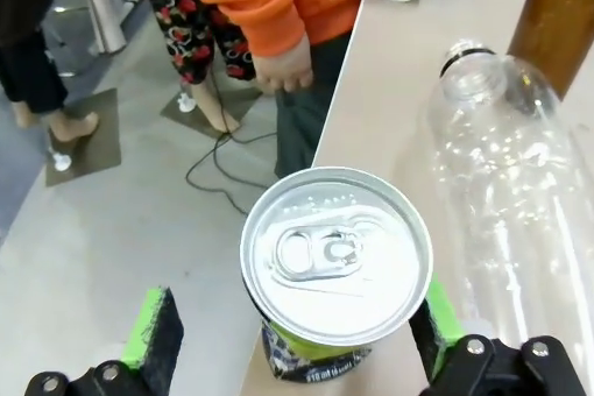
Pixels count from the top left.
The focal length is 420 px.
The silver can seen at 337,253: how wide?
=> 5.1 cm
